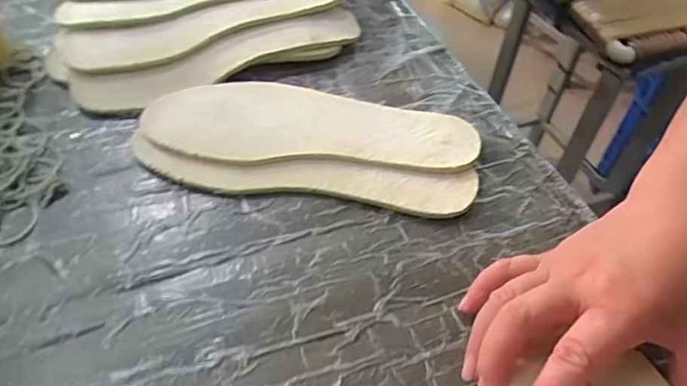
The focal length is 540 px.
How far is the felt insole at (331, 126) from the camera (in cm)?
42.4
